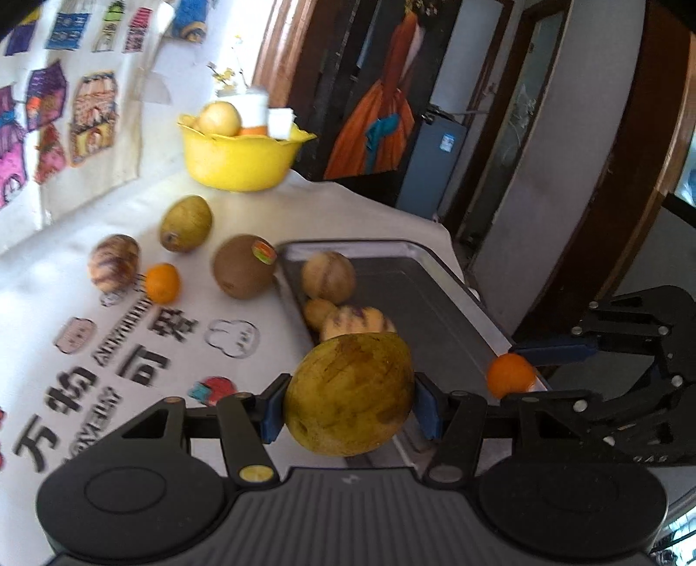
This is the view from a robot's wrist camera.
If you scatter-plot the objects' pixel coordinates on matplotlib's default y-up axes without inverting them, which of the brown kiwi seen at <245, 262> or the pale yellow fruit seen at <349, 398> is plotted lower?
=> The brown kiwi.
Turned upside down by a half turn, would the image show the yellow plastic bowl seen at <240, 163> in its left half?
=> No.
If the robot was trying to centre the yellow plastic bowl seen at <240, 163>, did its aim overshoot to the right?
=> Yes.
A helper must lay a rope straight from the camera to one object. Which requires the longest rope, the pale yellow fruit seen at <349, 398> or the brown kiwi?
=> The brown kiwi.
